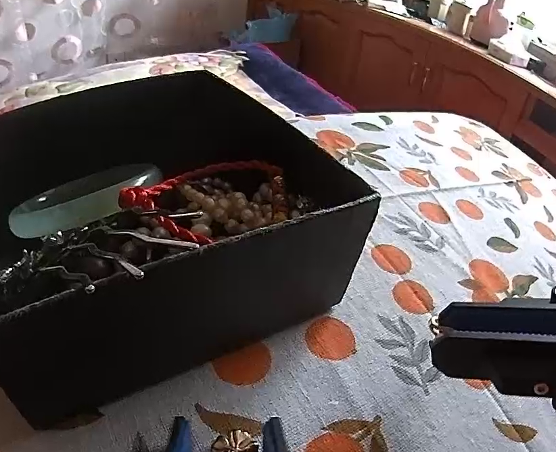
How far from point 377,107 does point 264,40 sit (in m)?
0.570

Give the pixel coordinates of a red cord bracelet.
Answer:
(189, 188)

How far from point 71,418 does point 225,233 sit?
0.284 ft

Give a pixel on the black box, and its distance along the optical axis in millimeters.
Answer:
(161, 300), 102 millimeters

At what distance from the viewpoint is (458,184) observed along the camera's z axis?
0.280 metres

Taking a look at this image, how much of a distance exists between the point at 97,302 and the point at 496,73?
1380 mm

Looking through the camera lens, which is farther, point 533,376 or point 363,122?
point 363,122

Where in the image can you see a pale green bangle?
[84, 198]

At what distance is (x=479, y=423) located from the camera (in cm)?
13.7

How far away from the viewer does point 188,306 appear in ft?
0.361

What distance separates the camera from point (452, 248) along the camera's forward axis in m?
0.219

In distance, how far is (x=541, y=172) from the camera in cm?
35.1

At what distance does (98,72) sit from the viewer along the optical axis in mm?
1114

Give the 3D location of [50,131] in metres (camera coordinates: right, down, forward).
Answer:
(-0.103, -0.050, 0.172)

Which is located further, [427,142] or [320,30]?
[320,30]

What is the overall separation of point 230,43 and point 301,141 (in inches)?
73.74

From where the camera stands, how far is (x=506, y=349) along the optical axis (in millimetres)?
112

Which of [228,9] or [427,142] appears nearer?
[427,142]

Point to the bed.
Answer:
[364,395]

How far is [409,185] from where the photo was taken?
26.1 cm

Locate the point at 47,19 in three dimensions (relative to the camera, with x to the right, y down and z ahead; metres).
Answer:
(-0.965, -1.002, 1.508)
